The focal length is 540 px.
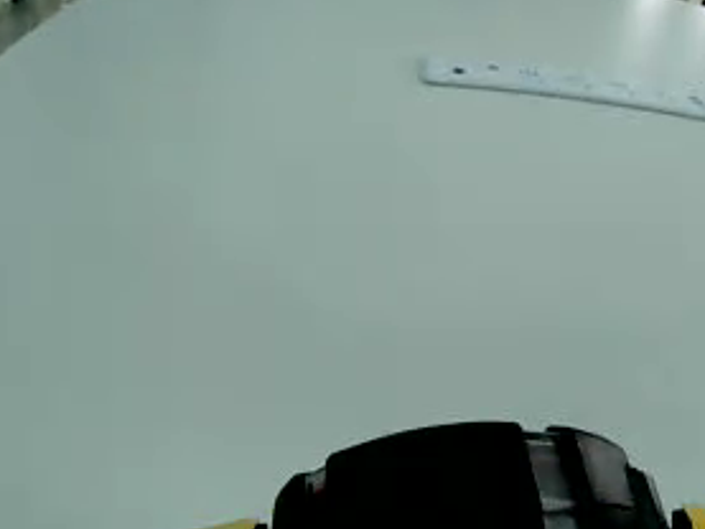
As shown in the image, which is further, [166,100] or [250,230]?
[166,100]

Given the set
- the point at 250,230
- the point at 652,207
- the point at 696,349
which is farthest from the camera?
the point at 652,207

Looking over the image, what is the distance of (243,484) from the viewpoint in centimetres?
16.5

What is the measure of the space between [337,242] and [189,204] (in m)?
0.081

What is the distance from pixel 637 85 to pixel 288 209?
349 mm

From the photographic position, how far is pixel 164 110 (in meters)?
0.341

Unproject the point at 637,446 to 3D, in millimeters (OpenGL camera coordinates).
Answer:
(101, -68, -170)

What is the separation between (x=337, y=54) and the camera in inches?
16.32

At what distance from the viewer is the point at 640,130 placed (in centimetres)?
35.2

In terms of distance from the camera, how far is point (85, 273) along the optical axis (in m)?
0.231

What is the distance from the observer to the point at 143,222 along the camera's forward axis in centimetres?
25.7

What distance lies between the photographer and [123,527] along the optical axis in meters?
0.151

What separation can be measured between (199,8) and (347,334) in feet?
1.455

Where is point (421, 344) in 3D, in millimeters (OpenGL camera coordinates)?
(26, -31, -207)

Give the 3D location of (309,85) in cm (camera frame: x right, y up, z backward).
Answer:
(-3.5, 12.5, -36.9)

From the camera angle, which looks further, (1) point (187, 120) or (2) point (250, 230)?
(1) point (187, 120)

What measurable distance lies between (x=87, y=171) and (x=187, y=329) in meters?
0.144

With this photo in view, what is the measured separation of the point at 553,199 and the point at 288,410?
0.604 ft

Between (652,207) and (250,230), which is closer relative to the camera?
(250,230)

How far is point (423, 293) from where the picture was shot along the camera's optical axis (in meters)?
0.227

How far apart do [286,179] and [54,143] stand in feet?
0.558

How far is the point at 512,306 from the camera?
0.222 meters

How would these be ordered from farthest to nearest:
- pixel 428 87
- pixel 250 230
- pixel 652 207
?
pixel 428 87 → pixel 652 207 → pixel 250 230
